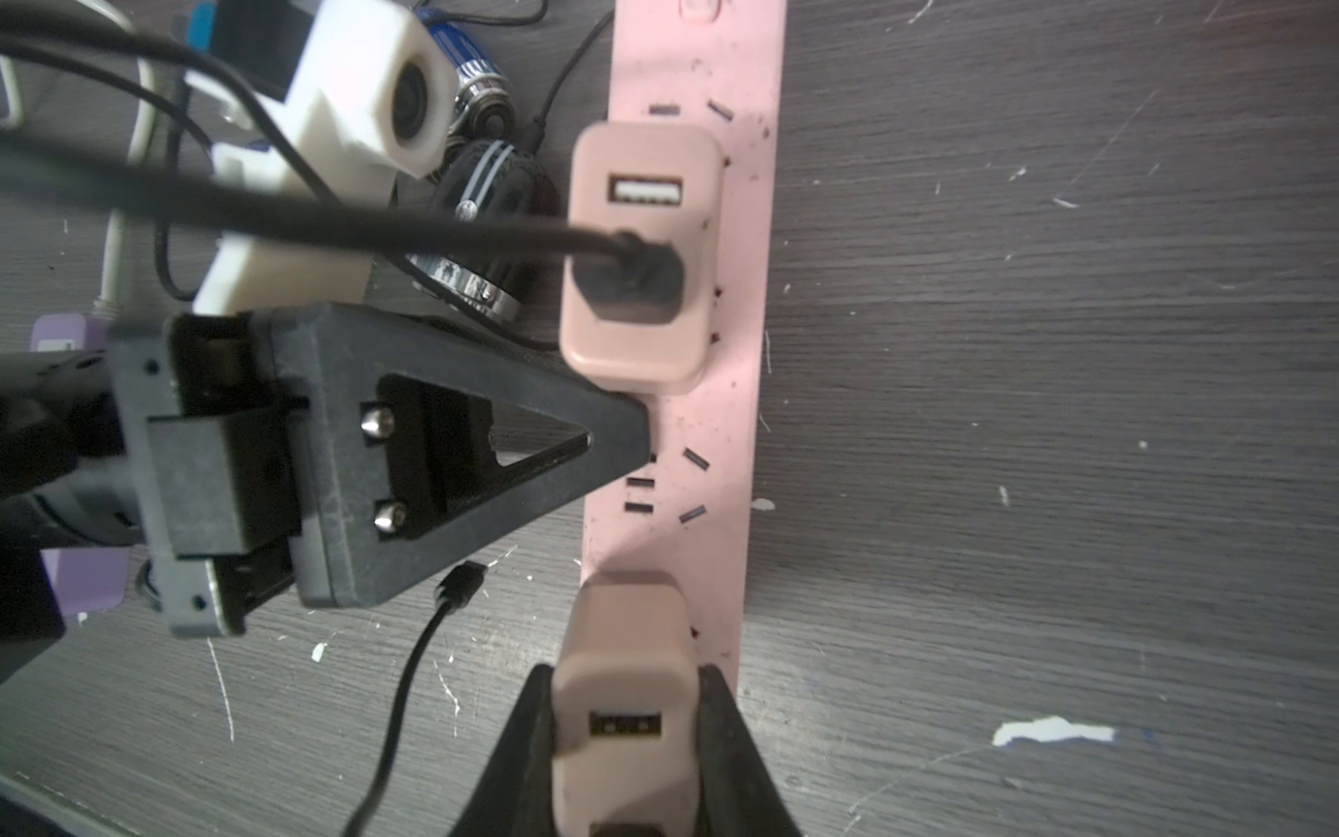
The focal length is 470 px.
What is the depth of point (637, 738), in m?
0.078
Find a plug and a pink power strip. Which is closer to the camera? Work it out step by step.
Plug: pixel (625, 675), depth ≈ 8.0 cm
Pink power strip: pixel (694, 50), depth ≈ 11.4 cm
Compare the depths: 8.0 < 11.4
Answer: plug
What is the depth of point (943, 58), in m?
0.176
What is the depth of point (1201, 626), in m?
0.143
